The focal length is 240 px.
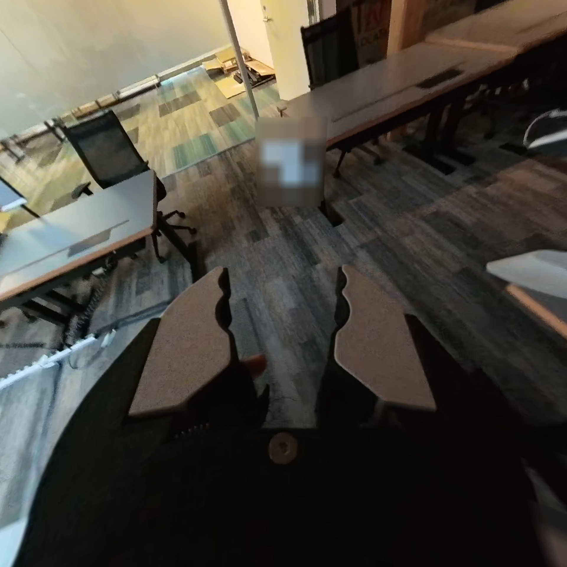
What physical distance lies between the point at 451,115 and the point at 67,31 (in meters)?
3.367

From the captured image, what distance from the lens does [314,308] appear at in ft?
5.115

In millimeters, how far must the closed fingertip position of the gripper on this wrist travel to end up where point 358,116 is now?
1605

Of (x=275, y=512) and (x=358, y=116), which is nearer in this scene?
(x=275, y=512)

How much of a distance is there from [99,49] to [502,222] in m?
3.718

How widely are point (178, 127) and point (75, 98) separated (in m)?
2.079

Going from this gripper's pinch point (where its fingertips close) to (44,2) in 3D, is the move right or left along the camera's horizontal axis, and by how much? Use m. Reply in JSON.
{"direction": "left", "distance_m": 1.976}

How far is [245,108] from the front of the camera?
3985 millimetres

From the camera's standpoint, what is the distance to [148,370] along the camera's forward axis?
71mm

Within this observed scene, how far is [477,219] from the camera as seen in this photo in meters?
1.653

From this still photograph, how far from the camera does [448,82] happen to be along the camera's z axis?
4.396ft

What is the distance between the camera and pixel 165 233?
1725 millimetres

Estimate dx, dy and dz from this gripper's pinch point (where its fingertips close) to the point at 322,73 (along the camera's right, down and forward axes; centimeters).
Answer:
(33.1, -175.7, 185.6)

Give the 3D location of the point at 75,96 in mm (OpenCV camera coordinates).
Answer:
(-2103, -1889, 2401)

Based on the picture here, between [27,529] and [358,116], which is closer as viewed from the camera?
[27,529]

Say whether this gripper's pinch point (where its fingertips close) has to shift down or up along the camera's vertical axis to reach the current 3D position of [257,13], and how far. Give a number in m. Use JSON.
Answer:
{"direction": "up", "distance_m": 4.735}

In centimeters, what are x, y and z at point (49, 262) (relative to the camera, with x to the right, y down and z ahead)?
(-133.8, -12.2, 135.8)

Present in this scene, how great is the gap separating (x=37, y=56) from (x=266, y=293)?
9.884ft

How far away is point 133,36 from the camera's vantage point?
225.0cm

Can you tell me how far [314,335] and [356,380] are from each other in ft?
4.680

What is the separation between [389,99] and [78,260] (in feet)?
6.539

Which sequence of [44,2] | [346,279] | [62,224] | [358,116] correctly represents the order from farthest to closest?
[44,2] → [62,224] → [358,116] → [346,279]

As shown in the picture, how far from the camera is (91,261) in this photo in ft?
4.560

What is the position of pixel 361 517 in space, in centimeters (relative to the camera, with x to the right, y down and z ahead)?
(1.3, 4.0, 4.1)

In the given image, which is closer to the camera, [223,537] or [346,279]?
[223,537]

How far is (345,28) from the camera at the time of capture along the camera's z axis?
1.888 metres

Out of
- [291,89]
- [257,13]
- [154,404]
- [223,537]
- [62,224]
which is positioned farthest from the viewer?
[257,13]
